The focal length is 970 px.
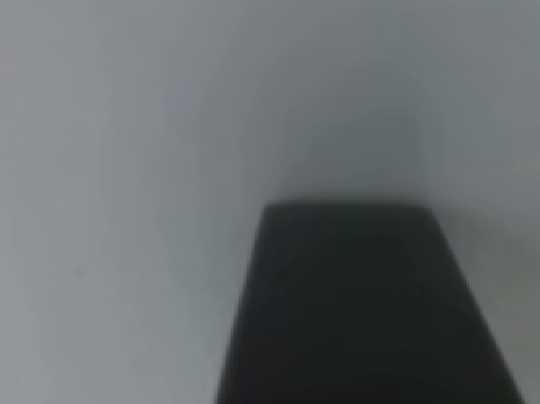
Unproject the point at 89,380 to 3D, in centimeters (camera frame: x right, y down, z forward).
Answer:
(-3.7, 3.7, 20.2)

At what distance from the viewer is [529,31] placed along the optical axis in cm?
18.5

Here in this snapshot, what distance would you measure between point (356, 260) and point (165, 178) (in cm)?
5.8

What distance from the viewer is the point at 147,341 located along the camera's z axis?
0.656 ft

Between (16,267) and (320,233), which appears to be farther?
(16,267)

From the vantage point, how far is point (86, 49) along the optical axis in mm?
188

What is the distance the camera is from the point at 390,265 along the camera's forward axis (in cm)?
14.7

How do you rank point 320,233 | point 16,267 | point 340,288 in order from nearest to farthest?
point 340,288, point 320,233, point 16,267

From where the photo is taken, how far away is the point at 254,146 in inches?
7.52

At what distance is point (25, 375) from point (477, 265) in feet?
0.311

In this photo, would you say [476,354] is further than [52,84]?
No

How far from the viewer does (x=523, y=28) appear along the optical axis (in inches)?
7.28

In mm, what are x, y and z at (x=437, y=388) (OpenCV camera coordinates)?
(18, 20, 103)

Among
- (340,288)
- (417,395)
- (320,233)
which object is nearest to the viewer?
(417,395)

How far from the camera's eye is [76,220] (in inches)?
7.68

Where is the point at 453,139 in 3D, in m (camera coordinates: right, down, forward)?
(0.036, -0.012, 0.190)

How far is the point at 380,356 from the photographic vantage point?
11.1 cm

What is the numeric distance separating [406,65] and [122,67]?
5.5 centimetres

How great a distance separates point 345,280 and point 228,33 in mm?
67

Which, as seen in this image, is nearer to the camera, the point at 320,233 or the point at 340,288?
the point at 340,288

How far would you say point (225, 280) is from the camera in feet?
0.645

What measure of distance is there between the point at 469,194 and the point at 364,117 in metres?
0.026
